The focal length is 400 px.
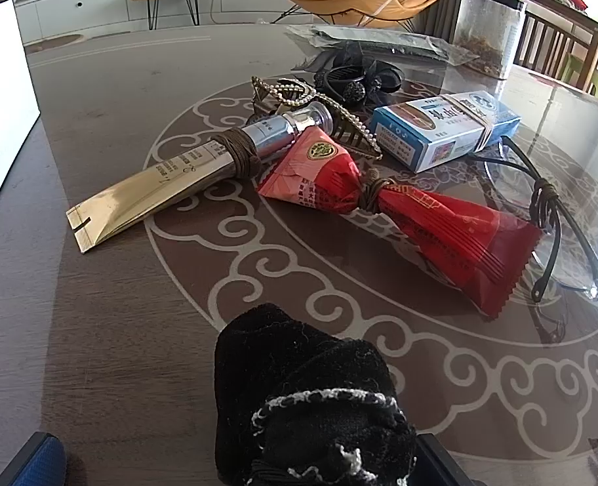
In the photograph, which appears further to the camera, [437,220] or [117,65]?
[117,65]

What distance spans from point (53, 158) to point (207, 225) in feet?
0.394

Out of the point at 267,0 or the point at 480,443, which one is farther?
the point at 267,0

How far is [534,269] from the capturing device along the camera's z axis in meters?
0.183

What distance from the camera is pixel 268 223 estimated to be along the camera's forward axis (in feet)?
0.579

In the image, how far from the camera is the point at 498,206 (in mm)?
218

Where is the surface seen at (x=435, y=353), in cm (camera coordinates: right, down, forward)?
(5.2, 3.8, 13.8)

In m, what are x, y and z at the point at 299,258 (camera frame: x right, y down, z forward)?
(0.000, 0.006, 0.163)

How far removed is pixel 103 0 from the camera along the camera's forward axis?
2053 millimetres

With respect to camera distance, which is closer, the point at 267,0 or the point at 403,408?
the point at 403,408

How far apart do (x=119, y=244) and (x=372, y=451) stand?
0.434ft

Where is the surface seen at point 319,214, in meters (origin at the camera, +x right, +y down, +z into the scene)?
(0.010, -0.013, 0.186)

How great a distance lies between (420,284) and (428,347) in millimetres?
31

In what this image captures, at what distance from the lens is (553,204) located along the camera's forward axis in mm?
187

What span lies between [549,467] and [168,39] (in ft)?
1.590

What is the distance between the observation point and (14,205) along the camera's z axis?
0.172 m

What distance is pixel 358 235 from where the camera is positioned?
0.584 ft

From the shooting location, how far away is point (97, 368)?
0.378 ft

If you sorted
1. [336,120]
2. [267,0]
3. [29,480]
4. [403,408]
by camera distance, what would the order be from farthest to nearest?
[267,0] → [336,120] → [403,408] → [29,480]

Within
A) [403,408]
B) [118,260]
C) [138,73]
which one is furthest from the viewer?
[138,73]

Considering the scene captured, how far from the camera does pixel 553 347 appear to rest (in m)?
0.149

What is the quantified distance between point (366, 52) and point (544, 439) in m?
0.403

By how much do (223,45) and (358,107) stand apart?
0.184 meters
